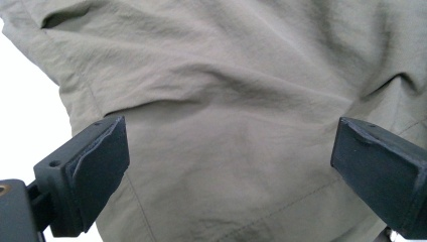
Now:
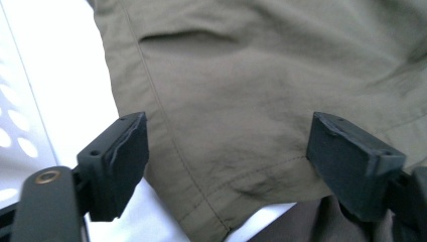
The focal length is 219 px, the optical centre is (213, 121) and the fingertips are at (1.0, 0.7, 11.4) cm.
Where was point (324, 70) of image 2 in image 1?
[286, 119]
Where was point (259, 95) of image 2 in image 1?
[223, 154]
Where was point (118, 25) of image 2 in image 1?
[82, 101]
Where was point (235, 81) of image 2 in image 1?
[199, 142]
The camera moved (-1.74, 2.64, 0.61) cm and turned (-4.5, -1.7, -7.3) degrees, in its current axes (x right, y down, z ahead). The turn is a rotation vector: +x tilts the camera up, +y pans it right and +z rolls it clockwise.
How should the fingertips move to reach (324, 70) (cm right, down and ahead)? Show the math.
Match in image 1: (286, 119)
Lens distortion: small
With the camera's turn undone = (286, 119) rotated by (4.5, 1.7, 7.3) degrees = (294, 112)
Parallax in y = 112 − 70 = 42 px
Pixels from centre = 112 − 121 = -9 px
Depth = (focal length × move down − pixels from centre × move ahead) / parallax = (219 × 2.64 − (-9) × 0.61) / 42 = (578.16 − (-5.49)) / 42 = 583.65 / 42 = 13.9 cm
Right of the camera = (x − centre x) × depth / focal length = (324 − 213) × 13.9 / 219 = 7.0 cm
Down from the camera = (y − centre y) × depth / focal length = (70 − 121) × 13.9 / 219 = -3.2 cm
From the fingertips = (right, down, depth) − fingertips = (7.0, -3.2, 13.9) − (1.0, 0.7, 11.4) = (6.0, -3.9, 2.5) cm
Between the fingers? no
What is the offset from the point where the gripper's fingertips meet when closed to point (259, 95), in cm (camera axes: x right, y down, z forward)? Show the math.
Match in image 1: (223, 154)
Lens distortion: small
With the camera's turn undone = (223, 154) rotated by (4.5, 1.7, 7.3) degrees = (226, 138)
Parallax in y = 138 − 95 = 43 px
Pixels from centre = 138 − 121 = 17 px
Depth = (focal length × move down − pixels from centre × move ahead) / parallax = (219 × 2.64 − 17 × 0.61) / 43 = (578.16 − 10.37) / 43 = 567.79 / 43 = 13.2 cm
Right of the camera = (x − centre x) × depth / focal length = (259 − 213) × 13.2 / 219 = 2.8 cm
Down from the camera = (y − centre y) × depth / focal length = (95 − 121) × 13.2 / 219 = -1.6 cm
From the fingertips = (right, down, depth) − fingertips = (2.8, -1.6, 13.2) − (1.0, 0.7, 11.4) = (1.8, -2.3, 1.8) cm
Between the fingers? no
